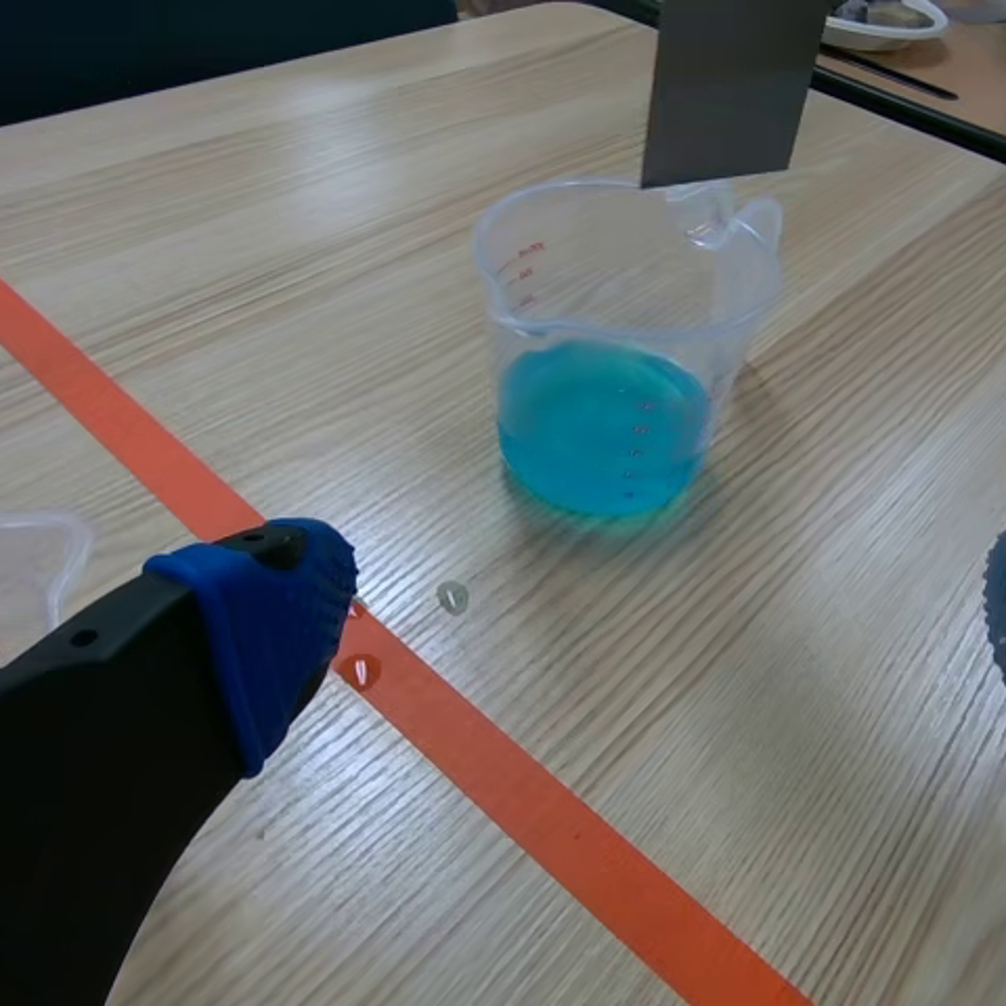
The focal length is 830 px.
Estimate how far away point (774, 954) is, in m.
0.20
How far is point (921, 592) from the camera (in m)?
0.28
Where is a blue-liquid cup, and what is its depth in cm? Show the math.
Pixel: (629, 294)
Endpoints: (627, 183), (627, 512)
Size in pixels = 512 - 183 = 329 px
Actual size ~ 11.3 cm
Depth = focal length * actual size / size in pixels = 830 * 11.3 / 329 = 28.5 cm
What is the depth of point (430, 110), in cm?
51.7
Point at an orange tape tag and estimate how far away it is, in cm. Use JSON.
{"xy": [709, 965], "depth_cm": 19.7}
